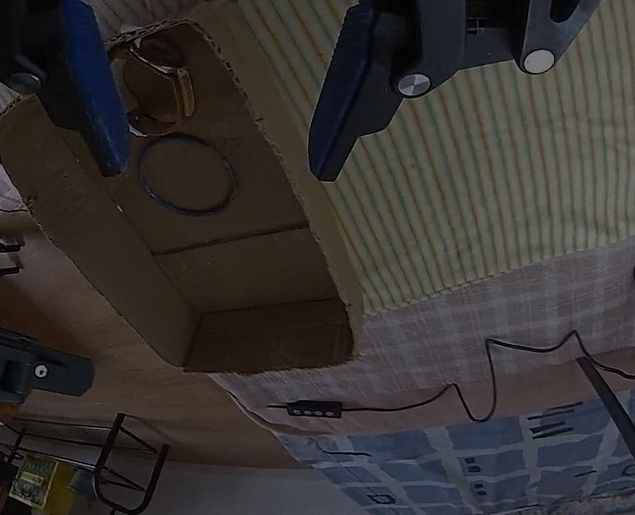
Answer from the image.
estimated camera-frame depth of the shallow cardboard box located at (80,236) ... 284 mm
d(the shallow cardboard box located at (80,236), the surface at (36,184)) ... 53 mm
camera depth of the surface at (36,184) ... 250 mm
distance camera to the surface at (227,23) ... 186 mm
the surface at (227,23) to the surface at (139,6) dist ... 69 mm
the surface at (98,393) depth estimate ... 1489 mm
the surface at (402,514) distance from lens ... 979 mm
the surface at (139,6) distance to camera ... 207 mm
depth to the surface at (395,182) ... 279 mm
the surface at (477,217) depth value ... 289 mm
